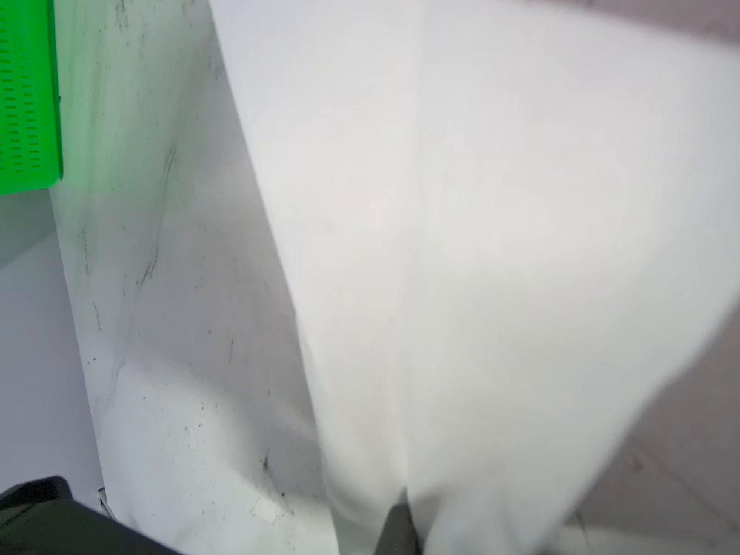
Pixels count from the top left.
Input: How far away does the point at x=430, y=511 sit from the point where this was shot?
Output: The picture puts the point at x=430, y=511 at a depth of 0.089 meters.
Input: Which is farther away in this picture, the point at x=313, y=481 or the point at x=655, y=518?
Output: When the point at x=313, y=481 and the point at x=655, y=518 are compared by camera distance, the farther is the point at x=313, y=481.
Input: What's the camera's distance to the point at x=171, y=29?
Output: From the viewpoint of this photo, the point at x=171, y=29 is 0.183 meters away.
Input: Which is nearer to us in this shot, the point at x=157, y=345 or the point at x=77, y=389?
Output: Depth-wise, of the point at x=157, y=345 and the point at x=77, y=389, the nearer is the point at x=157, y=345.
